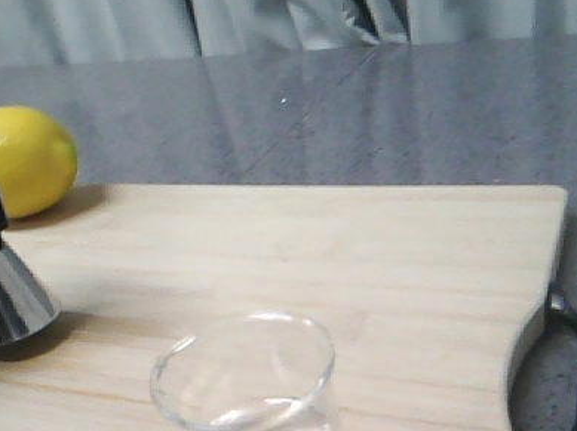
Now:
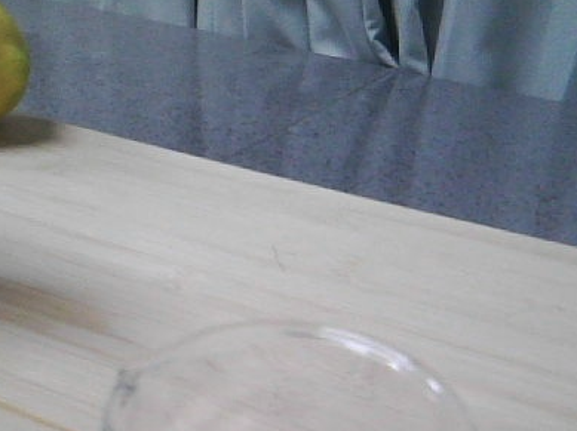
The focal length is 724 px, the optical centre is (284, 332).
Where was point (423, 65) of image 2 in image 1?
[402, 36]
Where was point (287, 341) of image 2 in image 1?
[245, 320]
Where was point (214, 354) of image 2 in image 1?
[209, 336]
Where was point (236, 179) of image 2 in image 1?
[245, 196]
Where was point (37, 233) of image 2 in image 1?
[110, 277]
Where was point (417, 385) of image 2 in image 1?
[314, 328]
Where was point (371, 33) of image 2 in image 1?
[349, 21]
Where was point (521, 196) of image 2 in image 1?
[485, 144]
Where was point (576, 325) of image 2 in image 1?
[504, 250]
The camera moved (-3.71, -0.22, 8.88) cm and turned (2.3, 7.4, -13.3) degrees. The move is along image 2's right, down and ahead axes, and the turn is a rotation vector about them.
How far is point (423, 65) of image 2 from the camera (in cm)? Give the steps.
Same point in image 1: (402, 36)
Lens distortion: small
Corrected for the turn = (402, 36) rotated by (-2.3, -7.4, 13.3) degrees = (367, 97)
Parallax in x = 367 − 423 = -56 px
Pixels from centre = 367 − 284 = 83 px
Depth = (focal length × move right − pixels from centre × move ahead) ÷ parallax = (724 × (-3.71) − 83 × 8.88) ÷ (-56) = (-2686.04 − 737.04) ÷ (-56) = -3423.08 ÷ (-56) = 61.1 cm
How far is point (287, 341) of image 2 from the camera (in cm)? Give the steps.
Same point in image 1: (245, 320)
Lens distortion: small
Corrected for the turn = (245, 320) rotated by (-2.3, -7.4, 13.3) degrees = (151, 329)
Parallax in x = 151 − 287 = -136 px
Pixels from centre = 151 − 284 = -133 px
Depth = (focal length × move right − pixels from centre × move ahead) ÷ parallax = (724 × (-3.71) − (-133) × 8.88) ÷ (-136) = (-2686.04 − (-1181.04)) ÷ (-136) = -1505 ÷ (-136) = 11.1 cm
